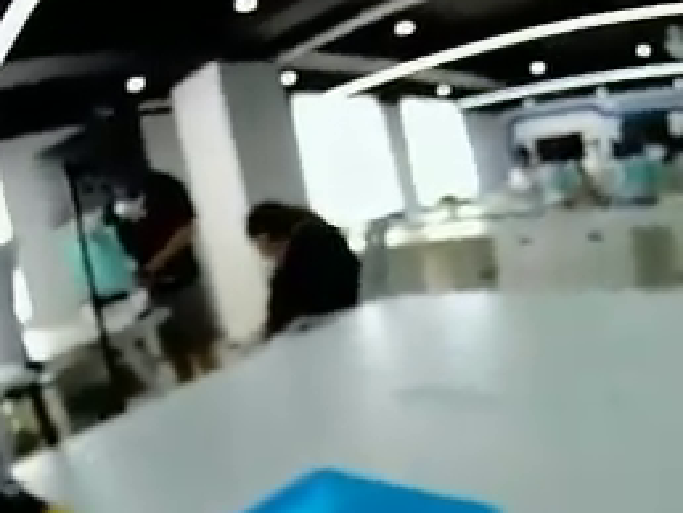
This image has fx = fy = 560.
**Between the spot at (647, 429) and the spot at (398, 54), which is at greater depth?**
spot at (398, 54)

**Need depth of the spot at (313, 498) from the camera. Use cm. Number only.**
41

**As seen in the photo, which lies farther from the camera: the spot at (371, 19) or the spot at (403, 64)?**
spot at (403, 64)

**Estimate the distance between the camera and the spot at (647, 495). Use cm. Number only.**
36

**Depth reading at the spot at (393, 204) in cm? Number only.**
522

